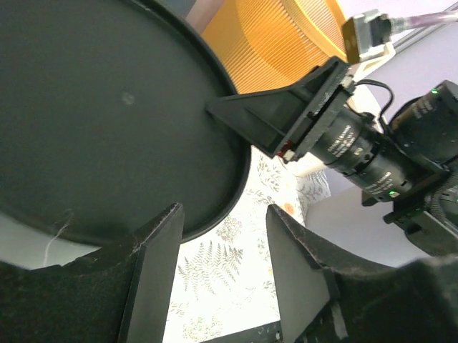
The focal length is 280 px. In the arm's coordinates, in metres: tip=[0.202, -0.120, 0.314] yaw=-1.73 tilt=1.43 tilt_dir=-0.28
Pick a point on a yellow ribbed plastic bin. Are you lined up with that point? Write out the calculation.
Yellow ribbed plastic bin: at (268, 42)
Where the gripper would land if it went straight down: (171, 234)
Gap right in the image ≈ 0.157 m
Gap up in the image ≈ 0.372 m
Image right, in the arm's axes = (cos(yaw), sin(yaw)) = (cos(-1.73), sin(-1.73)) = (-0.159, -0.987)
Image up, in the arm's axes = (-sin(yaw), cos(yaw)) = (0.987, -0.159)
Move = gap right · image right + gap up · image up = 0.157 · (-0.159, -0.987) + 0.372 · (0.987, -0.159) = (0.342, -0.214) m
Target = tip + move = (0.202, -0.120) + (0.342, -0.214) = (0.544, -0.334) m
Length of the move = √(0.342² + (-0.214)²) = 0.403 m
Lined up (within 0.02 m)? 0.403 ≥ 0.02, so no
